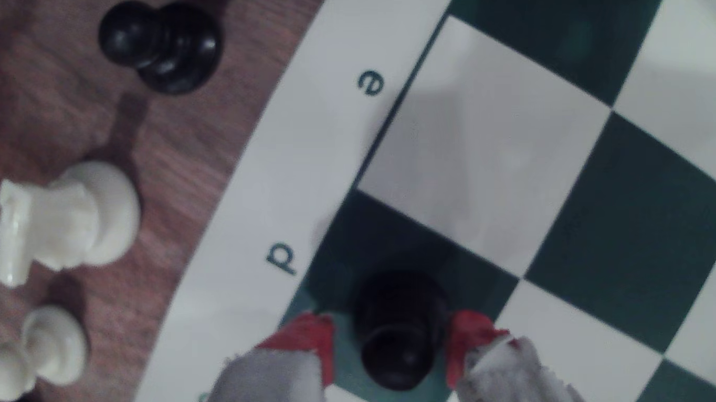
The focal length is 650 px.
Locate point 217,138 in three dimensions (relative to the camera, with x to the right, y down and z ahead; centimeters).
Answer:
(-2.9, -1.3, 12.9)

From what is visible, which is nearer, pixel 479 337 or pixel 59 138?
pixel 479 337

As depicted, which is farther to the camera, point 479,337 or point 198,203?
point 198,203

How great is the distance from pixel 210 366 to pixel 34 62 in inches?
3.23

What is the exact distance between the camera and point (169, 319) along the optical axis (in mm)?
132

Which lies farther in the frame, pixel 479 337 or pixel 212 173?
pixel 212 173

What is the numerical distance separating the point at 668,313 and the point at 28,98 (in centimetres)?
15.2

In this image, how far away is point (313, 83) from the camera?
4.93 inches

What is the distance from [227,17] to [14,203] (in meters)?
0.059

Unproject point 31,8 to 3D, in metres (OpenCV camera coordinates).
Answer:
(-0.080, -0.047, 0.131)

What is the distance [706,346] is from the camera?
121 mm

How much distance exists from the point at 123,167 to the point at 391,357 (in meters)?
0.071

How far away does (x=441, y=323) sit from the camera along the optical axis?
117 millimetres

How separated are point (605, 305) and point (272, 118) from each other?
77 mm

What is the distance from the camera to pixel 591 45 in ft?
0.390

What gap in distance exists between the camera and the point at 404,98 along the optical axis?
0.124m

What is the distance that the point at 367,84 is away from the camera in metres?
0.124

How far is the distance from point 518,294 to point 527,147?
2.9cm

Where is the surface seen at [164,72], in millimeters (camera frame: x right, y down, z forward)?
(-38, -25, 120)

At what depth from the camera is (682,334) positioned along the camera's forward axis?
12.1 centimetres

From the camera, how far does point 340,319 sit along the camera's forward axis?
129 millimetres
